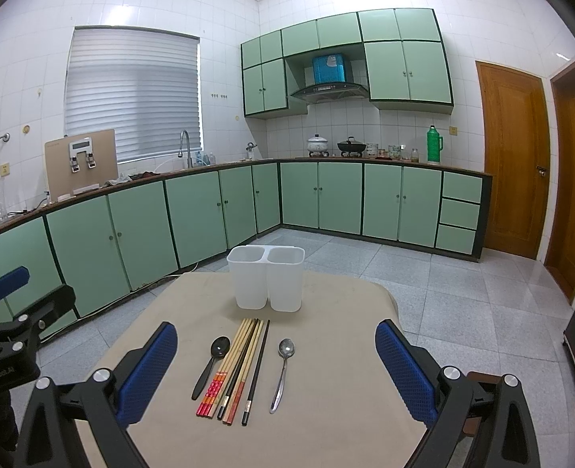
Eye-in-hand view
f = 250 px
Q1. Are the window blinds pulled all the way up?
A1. No, they are lowered.

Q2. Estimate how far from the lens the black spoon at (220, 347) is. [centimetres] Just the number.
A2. 38.5

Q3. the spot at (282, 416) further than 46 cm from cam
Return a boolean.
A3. False

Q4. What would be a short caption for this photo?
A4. Robot arms at a table with chopsticks and spoons in a green kitchen

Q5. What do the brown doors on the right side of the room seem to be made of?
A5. Wood

